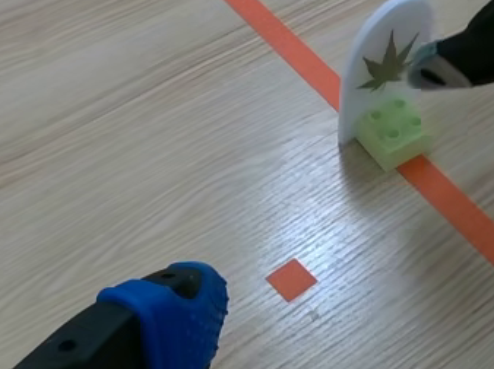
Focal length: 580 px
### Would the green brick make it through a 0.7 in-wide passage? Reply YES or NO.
NO

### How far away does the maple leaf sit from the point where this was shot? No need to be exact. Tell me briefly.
Measured from the camera, the maple leaf is 12 in away.

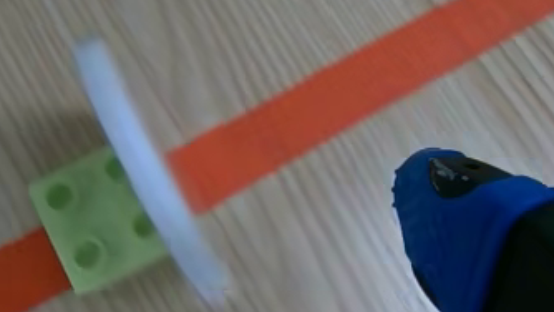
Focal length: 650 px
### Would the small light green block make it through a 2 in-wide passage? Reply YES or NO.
YES

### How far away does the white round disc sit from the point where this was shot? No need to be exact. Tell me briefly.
Measured from the camera, the white round disc is 8 in away.

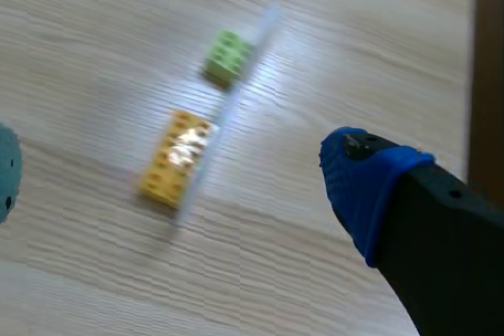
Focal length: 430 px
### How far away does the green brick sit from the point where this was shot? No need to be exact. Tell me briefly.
Measured from the camera, the green brick is 14 in away.

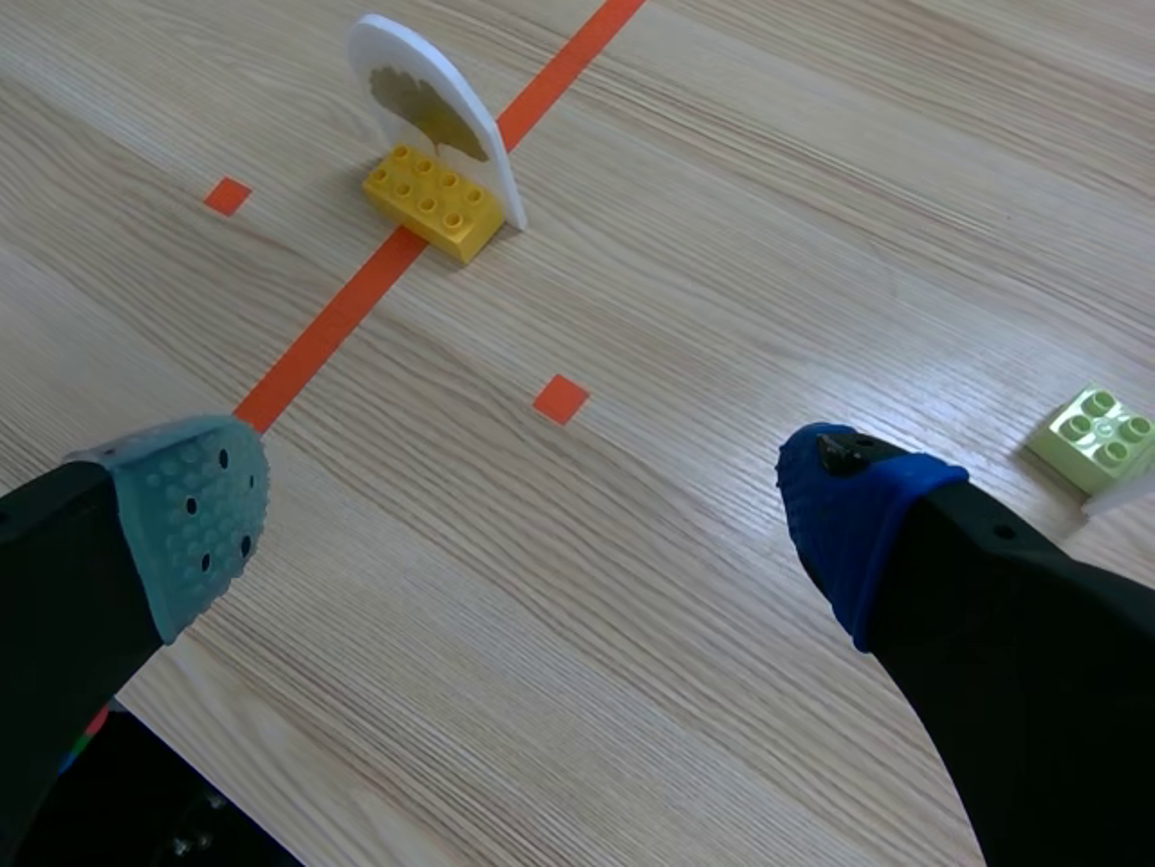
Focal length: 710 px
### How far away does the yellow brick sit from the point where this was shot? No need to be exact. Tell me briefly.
Measured from the camera, the yellow brick is 14 in away.

